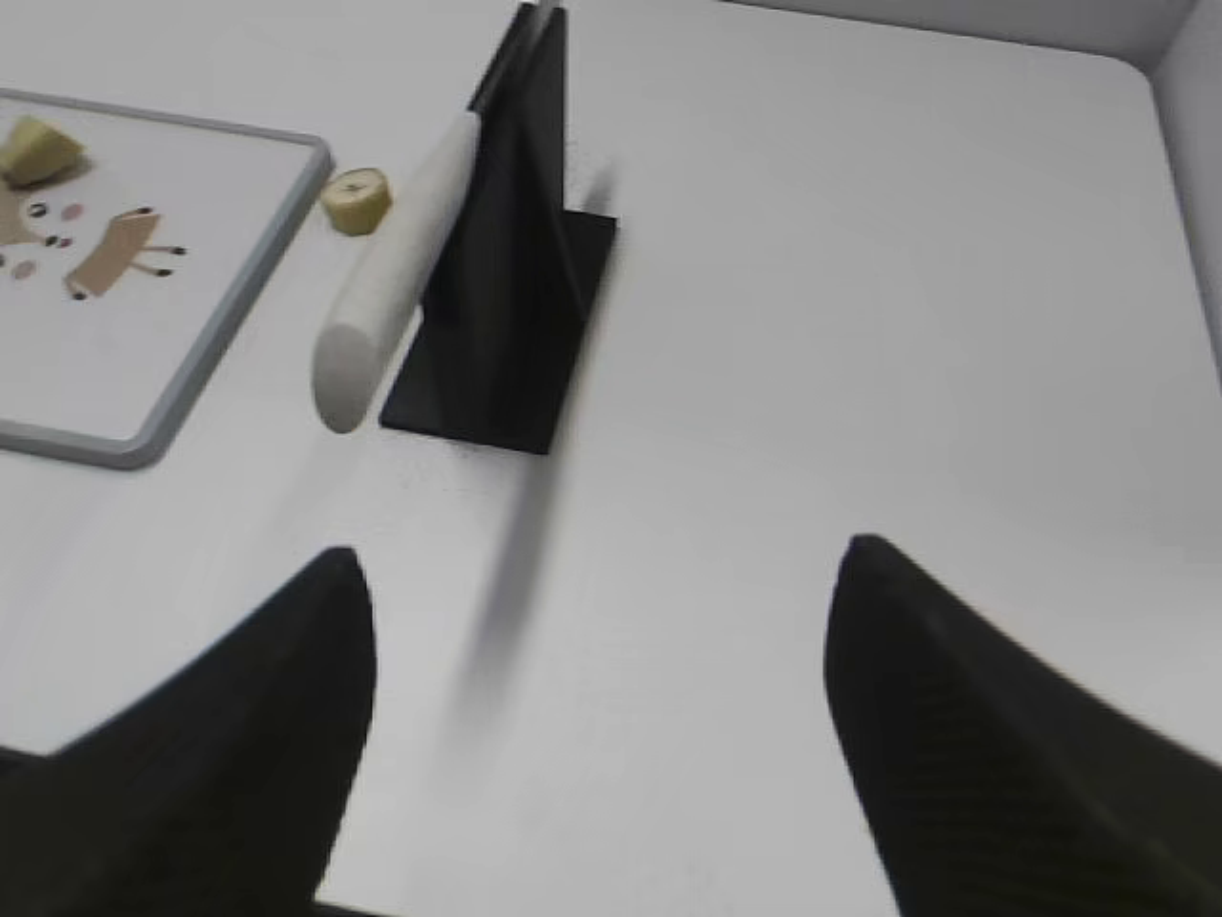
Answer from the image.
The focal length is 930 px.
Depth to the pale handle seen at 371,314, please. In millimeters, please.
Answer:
265 millimeters
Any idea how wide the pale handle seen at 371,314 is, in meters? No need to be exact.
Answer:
0.02 meters
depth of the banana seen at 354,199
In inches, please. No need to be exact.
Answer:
19 inches
